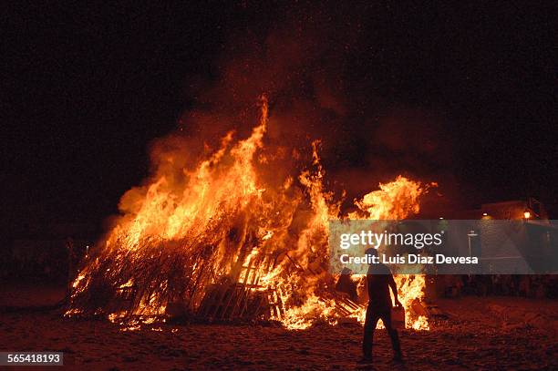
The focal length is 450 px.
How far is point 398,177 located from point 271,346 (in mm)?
7805

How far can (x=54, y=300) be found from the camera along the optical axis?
586 inches

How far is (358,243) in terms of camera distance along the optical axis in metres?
15.5

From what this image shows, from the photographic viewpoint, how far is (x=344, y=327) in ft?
32.4

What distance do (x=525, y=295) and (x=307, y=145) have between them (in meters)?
9.25

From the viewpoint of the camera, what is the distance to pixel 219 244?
11.4 metres

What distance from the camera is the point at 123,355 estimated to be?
7.09 meters

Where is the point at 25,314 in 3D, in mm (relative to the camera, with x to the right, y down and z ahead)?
(-6526, 3316, 11492)

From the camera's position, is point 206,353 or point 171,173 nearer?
point 206,353

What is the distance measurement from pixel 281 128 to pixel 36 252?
2511 cm

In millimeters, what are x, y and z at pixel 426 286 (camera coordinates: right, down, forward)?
(4877, 3352, 14758)

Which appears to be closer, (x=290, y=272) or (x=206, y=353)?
(x=206, y=353)

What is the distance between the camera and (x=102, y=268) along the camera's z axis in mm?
11648

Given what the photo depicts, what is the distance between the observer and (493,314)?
39.7 feet

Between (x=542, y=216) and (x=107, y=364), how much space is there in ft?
66.2

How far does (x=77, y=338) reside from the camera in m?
8.42

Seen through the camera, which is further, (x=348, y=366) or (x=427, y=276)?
(x=427, y=276)

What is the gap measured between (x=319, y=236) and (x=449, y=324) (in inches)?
165

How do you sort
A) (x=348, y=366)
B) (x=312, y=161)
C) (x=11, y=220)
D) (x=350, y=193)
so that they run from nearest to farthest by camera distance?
(x=348, y=366)
(x=312, y=161)
(x=350, y=193)
(x=11, y=220)

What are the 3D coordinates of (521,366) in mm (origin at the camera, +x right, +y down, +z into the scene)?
(3440, 2569, 6309)

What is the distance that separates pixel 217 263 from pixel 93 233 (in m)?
24.7

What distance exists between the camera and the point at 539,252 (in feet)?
69.4

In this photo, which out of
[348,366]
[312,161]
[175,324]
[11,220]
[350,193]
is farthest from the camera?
[11,220]
